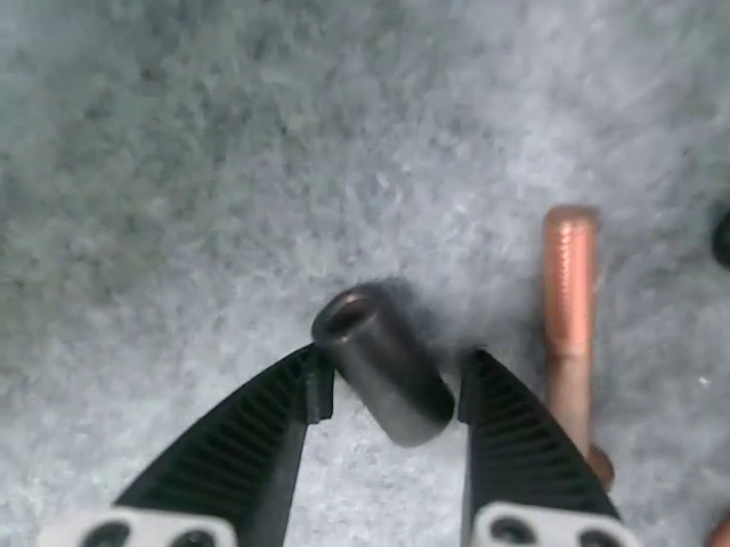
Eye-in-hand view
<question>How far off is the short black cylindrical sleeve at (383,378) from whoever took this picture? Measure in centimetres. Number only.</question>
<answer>10.5</answer>
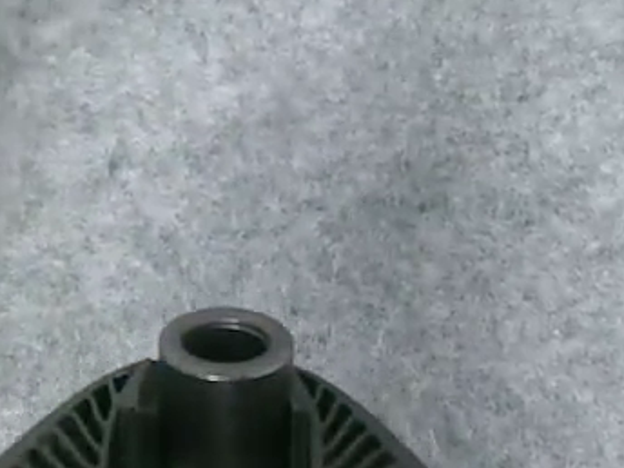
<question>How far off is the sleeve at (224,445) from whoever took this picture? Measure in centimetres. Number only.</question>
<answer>11.9</answer>
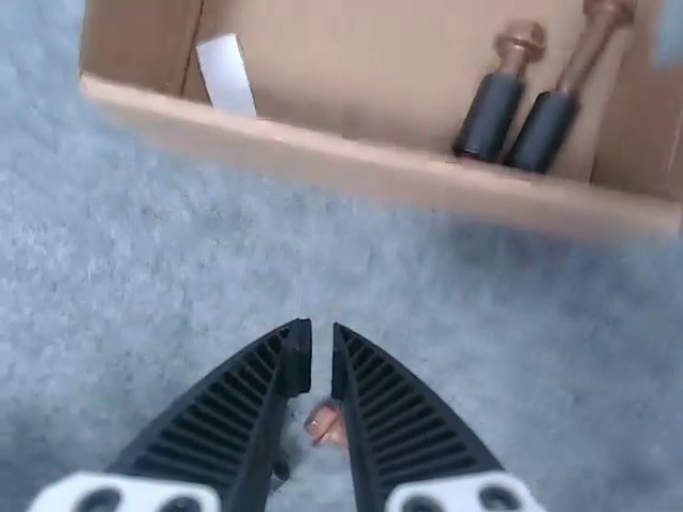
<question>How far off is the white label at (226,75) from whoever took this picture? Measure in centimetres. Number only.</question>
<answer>21.5</answer>
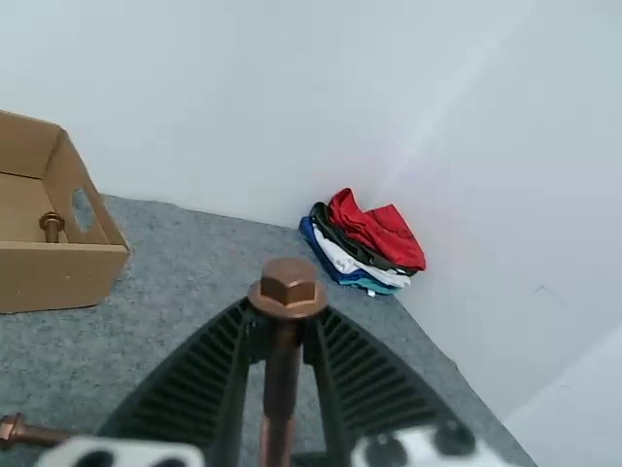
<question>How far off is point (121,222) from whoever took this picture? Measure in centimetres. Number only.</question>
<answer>49.6</answer>
